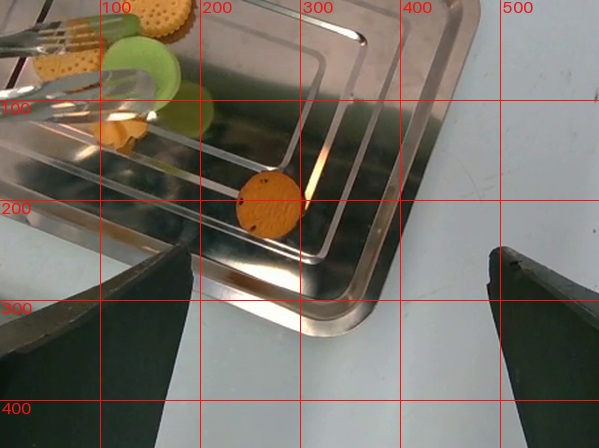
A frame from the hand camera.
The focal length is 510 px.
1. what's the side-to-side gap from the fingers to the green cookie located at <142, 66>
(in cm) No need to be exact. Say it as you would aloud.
Left: twelve centimetres.
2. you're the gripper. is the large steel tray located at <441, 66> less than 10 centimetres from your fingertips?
No.
